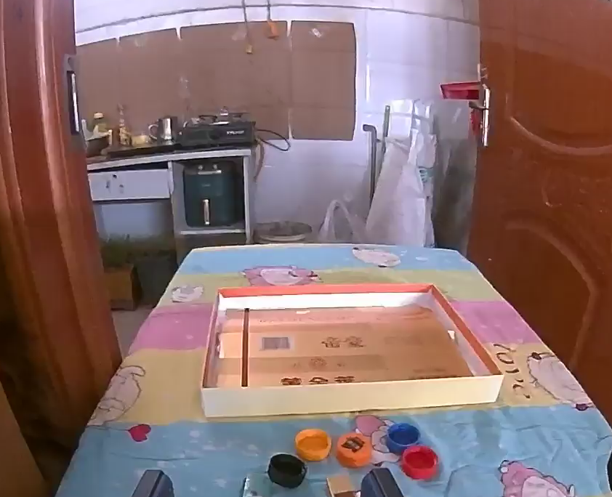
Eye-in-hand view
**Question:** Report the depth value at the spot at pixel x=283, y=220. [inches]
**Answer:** 93.9

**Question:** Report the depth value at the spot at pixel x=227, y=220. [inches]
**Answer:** 79.9

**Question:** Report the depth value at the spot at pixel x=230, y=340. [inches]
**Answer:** 20.0

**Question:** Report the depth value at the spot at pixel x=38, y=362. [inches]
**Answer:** 13.2

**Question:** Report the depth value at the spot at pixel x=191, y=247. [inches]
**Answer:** 79.9

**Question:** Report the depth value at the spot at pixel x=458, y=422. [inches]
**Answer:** 15.1

